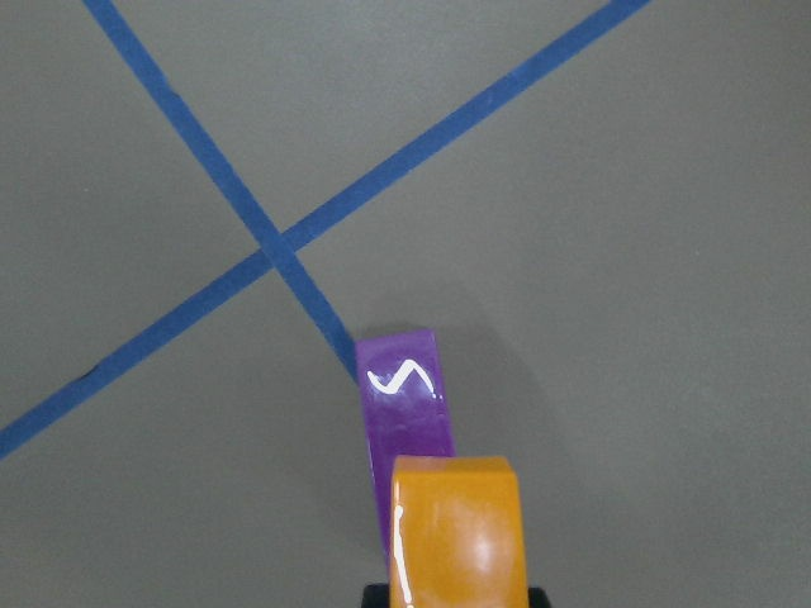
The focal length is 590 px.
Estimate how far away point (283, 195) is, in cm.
24.4
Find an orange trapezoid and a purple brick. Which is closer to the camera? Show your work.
Orange trapezoid: at (458, 538), depth ≈ 13.6 cm
Purple brick: at (406, 400), depth ≈ 21.2 cm
Compare the depths: 13.6 < 21.2
Closer: orange trapezoid
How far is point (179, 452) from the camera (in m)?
0.241
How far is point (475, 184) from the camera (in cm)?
24.2
